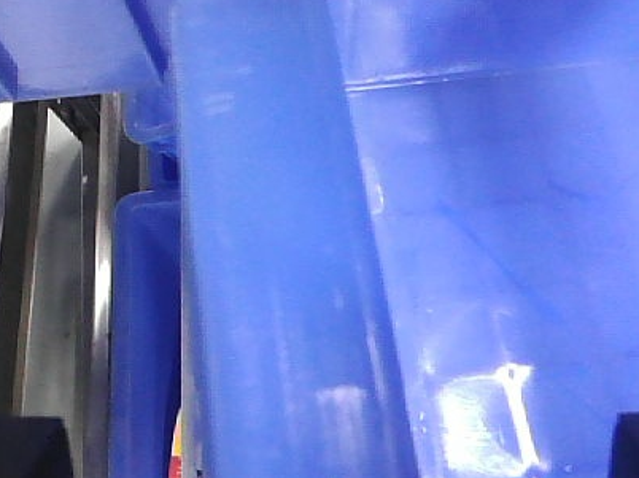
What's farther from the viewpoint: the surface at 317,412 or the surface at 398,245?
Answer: the surface at 398,245
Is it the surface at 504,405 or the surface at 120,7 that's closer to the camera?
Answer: the surface at 504,405
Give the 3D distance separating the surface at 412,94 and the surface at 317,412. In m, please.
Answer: 0.23 m
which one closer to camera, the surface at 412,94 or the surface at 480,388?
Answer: the surface at 480,388
